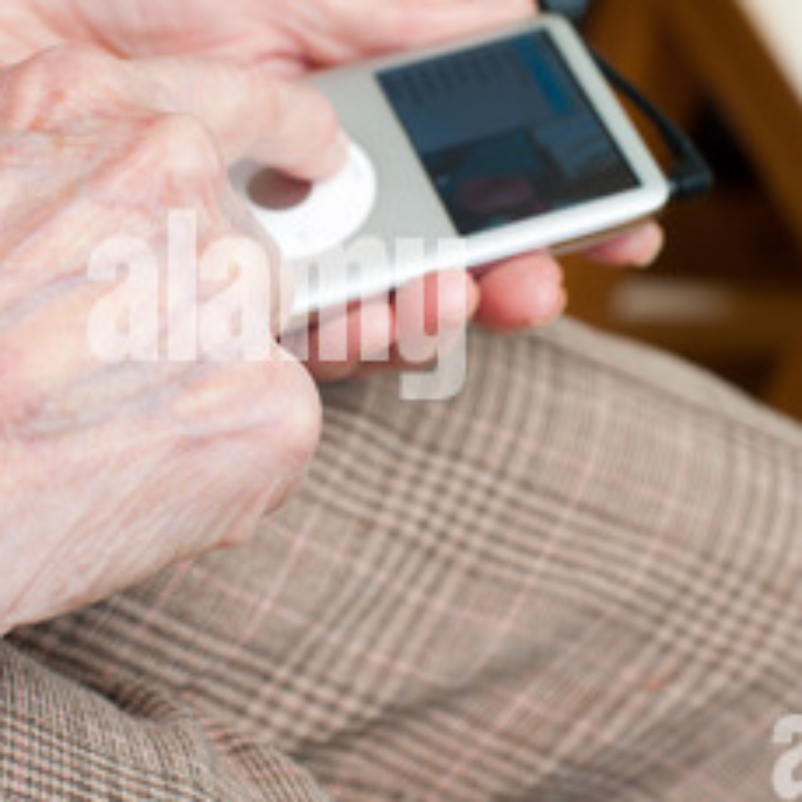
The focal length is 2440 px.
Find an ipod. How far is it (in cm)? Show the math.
Location: (457, 166)
Edges: (264, 229), (625, 113)
Size in pixels = √((625 - 264)² + (229 - 113)²) = 379 px
Actual size ≈ 7.9 cm
Distance from the camera = focal length × actual size / size in pixels = 2440 × 7.9 / 379 = 50.9 cm
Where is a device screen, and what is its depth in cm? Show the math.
Location: (506, 131)
Edges: (379, 71), (635, 187)
Size in pixels = √((635 - 379)² + (187 - 71)²) = 281 px
Actual size ≈ 5.9 cm
Distance from the camera = focal length × actual size / size in pixels = 2440 × 5.9 / 281 = 51.2 cm
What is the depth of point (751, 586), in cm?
49.5
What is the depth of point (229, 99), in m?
0.467
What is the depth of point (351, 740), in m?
0.489
